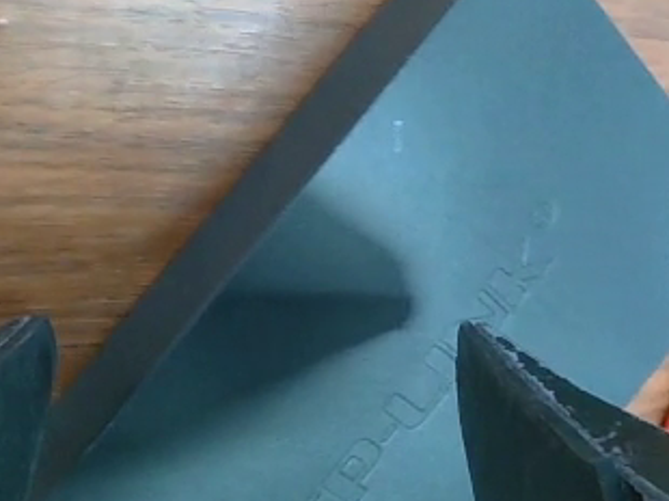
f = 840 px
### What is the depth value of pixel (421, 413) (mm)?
Pixel (421, 413) is at a depth of 172 millimeters.

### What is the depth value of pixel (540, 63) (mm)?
Pixel (540, 63) is at a depth of 157 millimeters.

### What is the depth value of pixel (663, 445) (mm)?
Pixel (663, 445) is at a depth of 94 millimeters.

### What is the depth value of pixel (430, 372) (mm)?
Pixel (430, 372) is at a depth of 169 millimeters.

